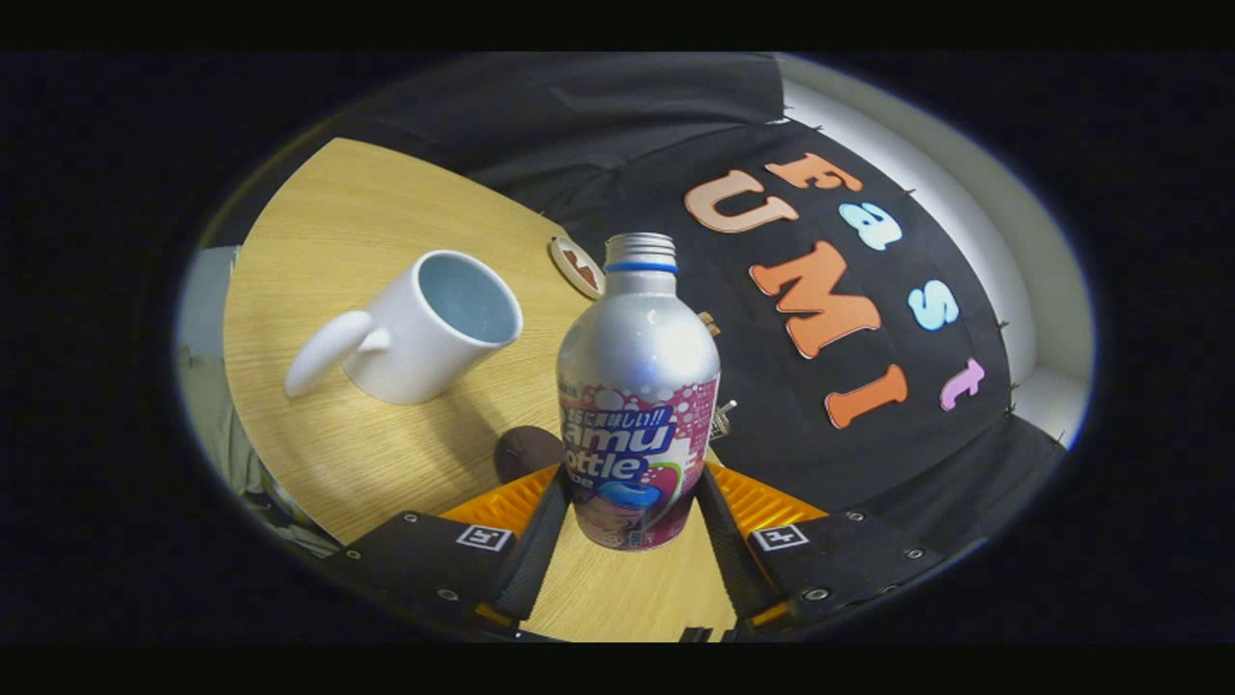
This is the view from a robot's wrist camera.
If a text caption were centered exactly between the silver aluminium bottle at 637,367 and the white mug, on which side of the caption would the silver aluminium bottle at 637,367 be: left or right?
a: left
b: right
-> b
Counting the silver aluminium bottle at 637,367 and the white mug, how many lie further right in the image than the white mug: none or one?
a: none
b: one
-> b
